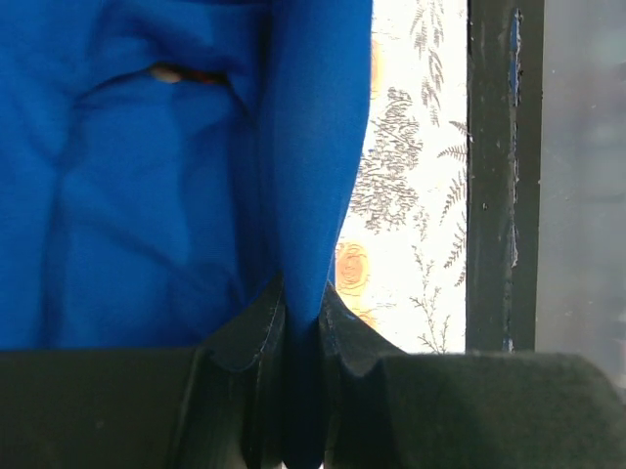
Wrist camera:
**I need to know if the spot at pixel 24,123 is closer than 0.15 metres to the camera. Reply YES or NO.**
YES.

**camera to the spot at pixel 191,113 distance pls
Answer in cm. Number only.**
13.2

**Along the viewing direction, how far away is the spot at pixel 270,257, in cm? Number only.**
13.7

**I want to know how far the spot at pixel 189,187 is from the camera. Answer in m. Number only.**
0.132

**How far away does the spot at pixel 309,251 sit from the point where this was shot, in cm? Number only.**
12.4

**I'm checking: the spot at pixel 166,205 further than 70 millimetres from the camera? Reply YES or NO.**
YES.

